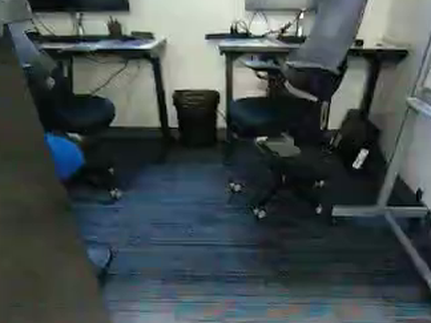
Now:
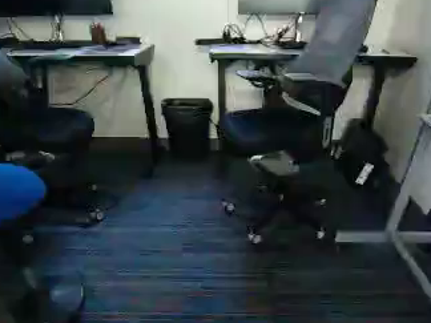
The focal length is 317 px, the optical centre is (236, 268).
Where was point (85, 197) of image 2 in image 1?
[105, 178]
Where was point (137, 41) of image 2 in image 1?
[151, 36]
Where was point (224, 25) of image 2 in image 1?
[231, 21]
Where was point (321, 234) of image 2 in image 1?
[319, 210]
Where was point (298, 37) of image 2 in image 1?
[299, 32]
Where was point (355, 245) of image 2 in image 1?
[350, 218]
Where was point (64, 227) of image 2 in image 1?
[86, 204]
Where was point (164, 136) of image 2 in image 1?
[174, 125]
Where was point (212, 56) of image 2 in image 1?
[221, 49]
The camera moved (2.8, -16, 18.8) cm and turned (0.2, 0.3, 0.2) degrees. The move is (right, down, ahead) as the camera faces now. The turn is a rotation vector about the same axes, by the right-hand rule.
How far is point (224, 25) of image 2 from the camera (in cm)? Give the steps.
In image 1: (231, 21)
Lens distortion: small
Corrected for the turn = (231, 21) rotated by (-0.2, -0.3, -0.2) degrees = (228, 23)
Parallax in x = 228 - 224 = 4 px, too small to triangulate
Estimated depth ≈ 215.2 cm
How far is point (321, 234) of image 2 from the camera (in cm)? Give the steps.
In image 1: (319, 210)
Lens distortion: small
Corrected for the turn = (319, 210) rotated by (-0.2, -0.3, -0.2) degrees = (317, 211)
Parallax in y = 211 - 234 = -23 px
Pixels from centre = 211 - 268 = -57 px
Depth = (focal length * move down - pixels from centre * move ahead) / parallax = (317 * (-16) - (-57) * 18.8) / (-23) = (-5072 - (-1071.6)) / (-23) = -4000.4 / (-23) = 173.9 cm
